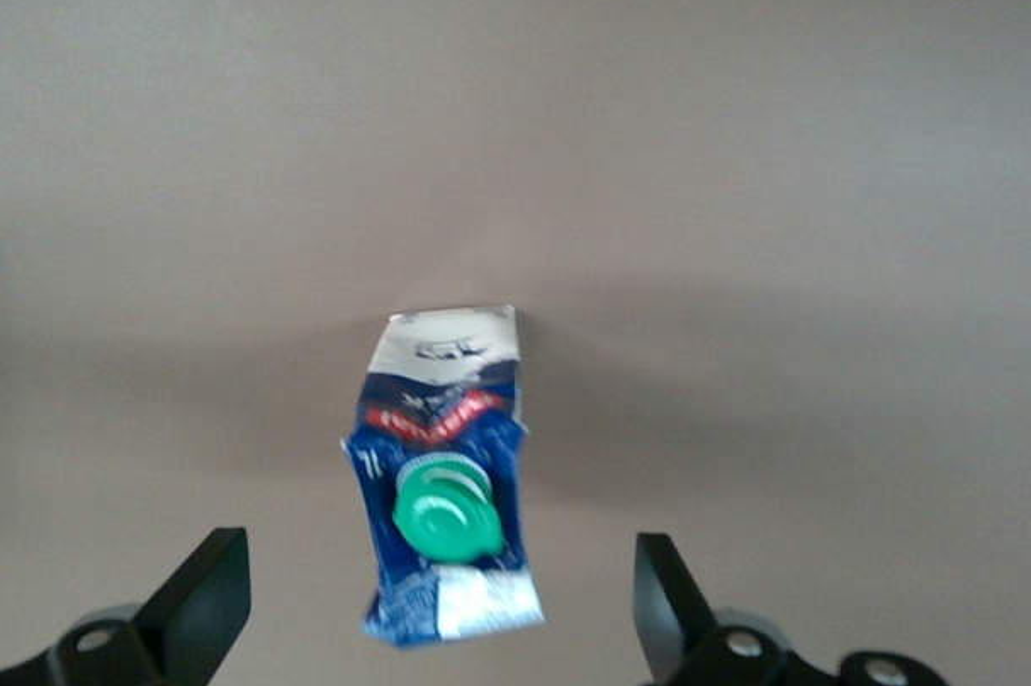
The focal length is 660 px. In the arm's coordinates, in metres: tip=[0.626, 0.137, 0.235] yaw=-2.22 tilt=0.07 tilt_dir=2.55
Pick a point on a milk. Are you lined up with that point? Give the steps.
Milk: at (445, 479)
Spot straight below the gripper: (457, 451)
Error right in the picture ≈ -0.004 m
Error up in the picture ≈ -0.007 m
Picture right, in the arm's axes = (cos(yaw), sin(yaw)) = (cos(-2.22), sin(-2.22)) = (-0.605, -0.797)
Picture up, in the arm's axes = (-sin(yaw), cos(yaw)) = (0.797, -0.605)
Move = error right × picture right + error up × picture up = -0.004 × (-0.605, -0.797) + (-0.007) × (0.797, -0.605) = (-0.003, 0.007) m
New position = tip + move = (0.626, 0.137) + (-0.003, 0.007) = (0.623, 0.144) m
Length of the move = √((-0.003)² + 0.007²) = 0.008 m
Lined up (within 0.02 m)? 0.008 < 0.02, so yes
